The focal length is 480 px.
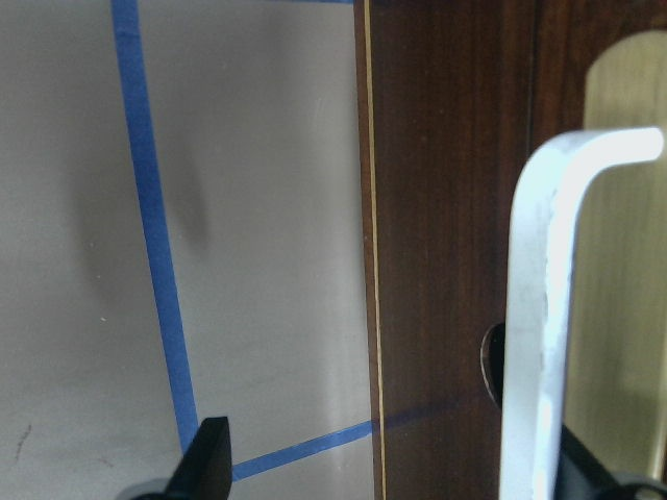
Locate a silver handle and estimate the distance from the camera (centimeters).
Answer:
(542, 314), 11.1 centimeters

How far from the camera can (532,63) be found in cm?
16.7

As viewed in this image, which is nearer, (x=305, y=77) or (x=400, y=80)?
(x=400, y=80)

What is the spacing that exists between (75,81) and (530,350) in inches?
7.66

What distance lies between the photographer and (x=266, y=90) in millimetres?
227

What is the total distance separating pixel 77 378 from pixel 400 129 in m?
0.182

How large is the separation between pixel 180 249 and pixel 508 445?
163mm

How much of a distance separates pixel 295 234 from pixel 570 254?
0.159 metres

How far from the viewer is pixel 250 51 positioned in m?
0.221

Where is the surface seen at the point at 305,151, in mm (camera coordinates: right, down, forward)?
(-15, -50, 242)

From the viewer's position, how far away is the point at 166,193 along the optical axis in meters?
0.218

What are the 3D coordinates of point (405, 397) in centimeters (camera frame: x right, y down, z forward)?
(3.5, 7.3, 24.3)

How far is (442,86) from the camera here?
19.1cm

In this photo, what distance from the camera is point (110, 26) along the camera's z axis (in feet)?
0.643

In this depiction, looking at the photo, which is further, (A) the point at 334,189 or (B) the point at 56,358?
(A) the point at 334,189

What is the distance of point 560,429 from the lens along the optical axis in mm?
117

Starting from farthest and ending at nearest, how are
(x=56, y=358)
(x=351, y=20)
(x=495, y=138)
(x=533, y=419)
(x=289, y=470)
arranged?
(x=289, y=470)
(x=351, y=20)
(x=56, y=358)
(x=495, y=138)
(x=533, y=419)

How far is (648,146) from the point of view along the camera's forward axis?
0.362ft
